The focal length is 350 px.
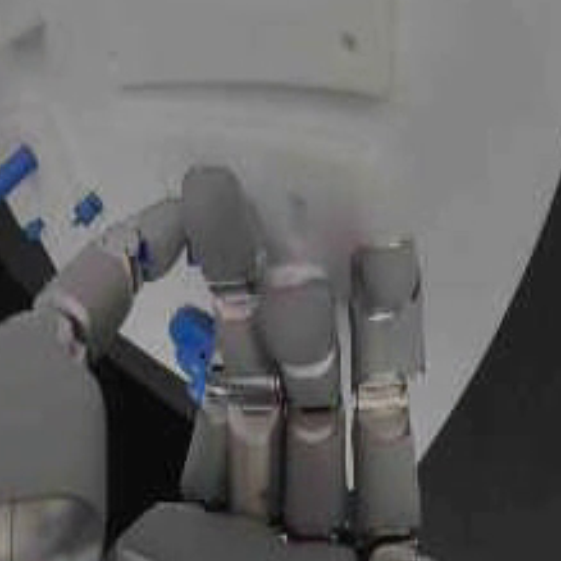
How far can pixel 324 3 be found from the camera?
0.081 m

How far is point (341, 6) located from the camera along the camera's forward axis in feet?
0.263

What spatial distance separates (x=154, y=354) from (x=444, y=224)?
0.286 meters

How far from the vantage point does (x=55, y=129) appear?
6.84 inches

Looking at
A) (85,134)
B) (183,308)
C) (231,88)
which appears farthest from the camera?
(183,308)

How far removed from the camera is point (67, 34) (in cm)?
12.8

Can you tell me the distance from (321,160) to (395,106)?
27mm

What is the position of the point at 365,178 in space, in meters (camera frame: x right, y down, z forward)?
(0.026, -0.025, 0.108)

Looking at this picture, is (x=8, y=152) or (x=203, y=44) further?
(x=8, y=152)

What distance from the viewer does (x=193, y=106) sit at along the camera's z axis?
0.414 feet

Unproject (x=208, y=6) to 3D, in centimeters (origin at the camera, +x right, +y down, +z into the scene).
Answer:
(-1.7, -6.6, 9.3)

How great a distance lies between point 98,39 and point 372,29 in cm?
11.1

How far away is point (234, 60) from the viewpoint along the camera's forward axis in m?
0.102

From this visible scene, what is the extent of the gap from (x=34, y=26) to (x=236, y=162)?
122mm

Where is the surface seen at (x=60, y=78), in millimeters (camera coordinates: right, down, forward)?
(-109, -89, 149)

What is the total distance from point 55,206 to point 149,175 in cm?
11.7

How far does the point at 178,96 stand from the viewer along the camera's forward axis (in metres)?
0.126

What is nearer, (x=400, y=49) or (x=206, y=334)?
(x=400, y=49)

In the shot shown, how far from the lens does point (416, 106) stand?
9.1cm

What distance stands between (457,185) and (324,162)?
40 millimetres

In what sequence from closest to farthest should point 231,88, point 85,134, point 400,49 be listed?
point 400,49
point 231,88
point 85,134

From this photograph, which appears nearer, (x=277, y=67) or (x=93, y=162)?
(x=277, y=67)

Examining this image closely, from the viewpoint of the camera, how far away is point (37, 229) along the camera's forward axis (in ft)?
0.789
